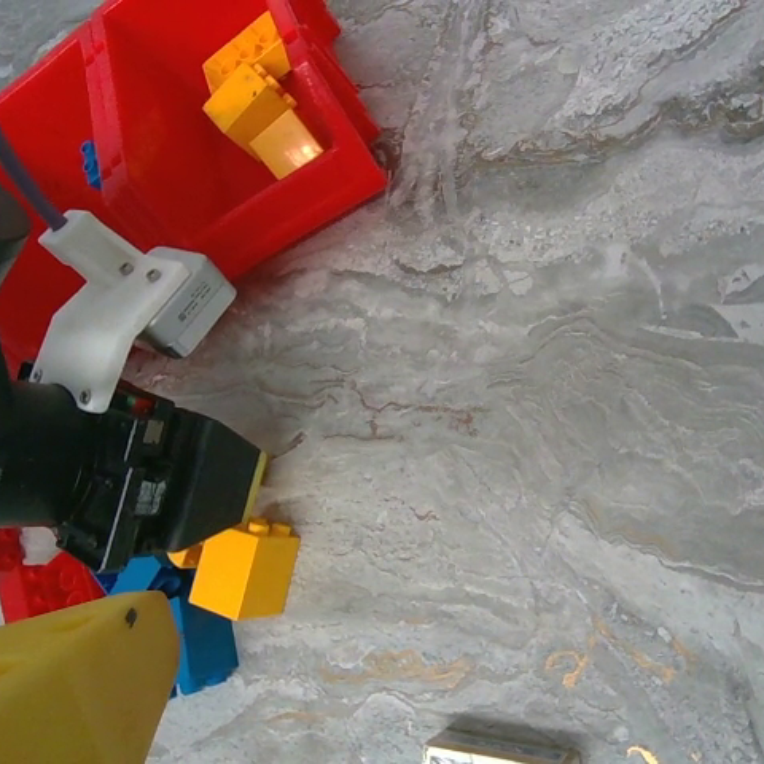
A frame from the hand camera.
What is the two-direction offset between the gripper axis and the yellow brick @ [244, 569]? left: 4.2 inches; down: 5.0 inches
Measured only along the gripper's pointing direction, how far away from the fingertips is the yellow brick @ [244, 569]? 6.0 inches
